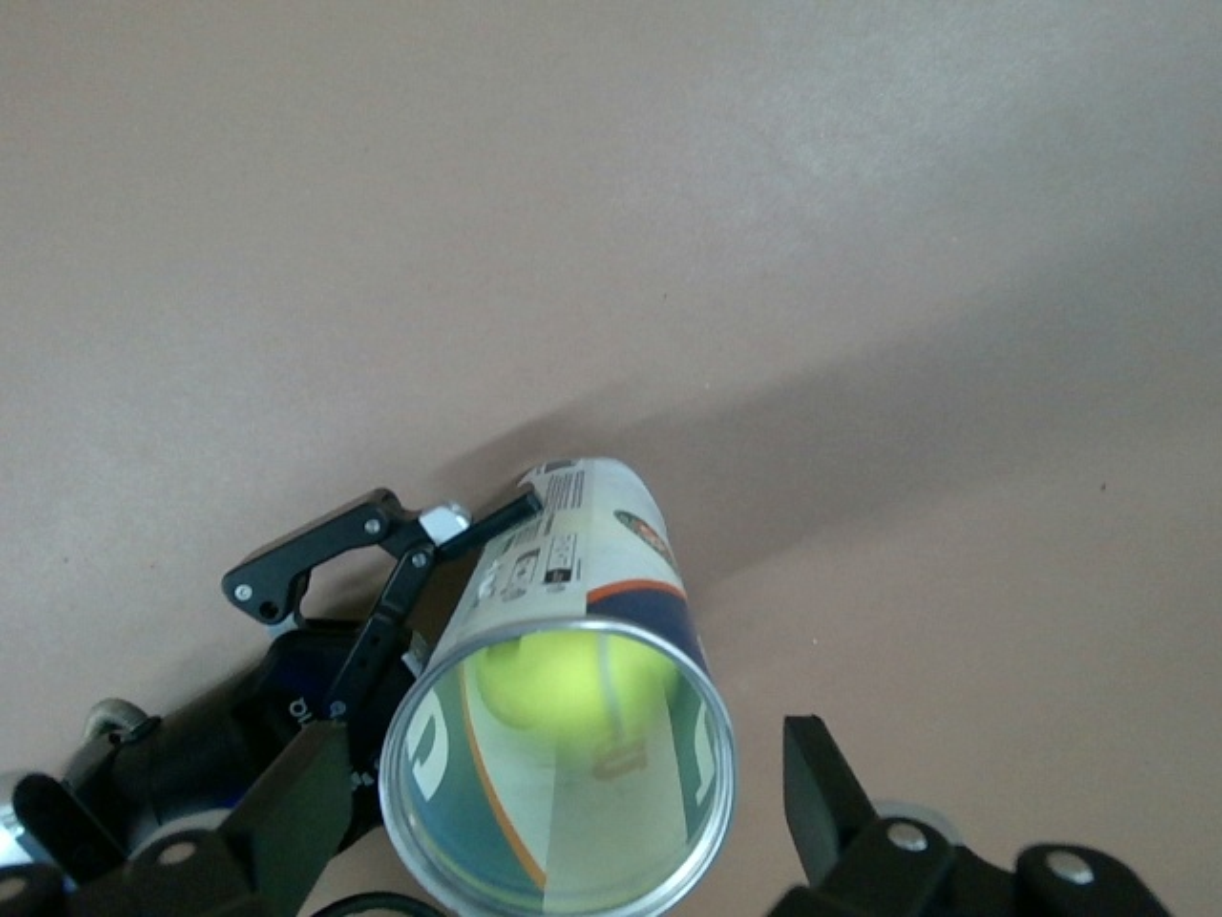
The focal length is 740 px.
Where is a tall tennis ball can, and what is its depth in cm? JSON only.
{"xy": [558, 753], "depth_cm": 22.3}
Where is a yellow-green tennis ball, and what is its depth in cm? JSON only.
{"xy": [569, 686], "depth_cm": 23.3}
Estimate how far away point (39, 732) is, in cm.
36.8
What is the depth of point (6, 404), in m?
0.336
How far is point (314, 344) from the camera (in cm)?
33.3
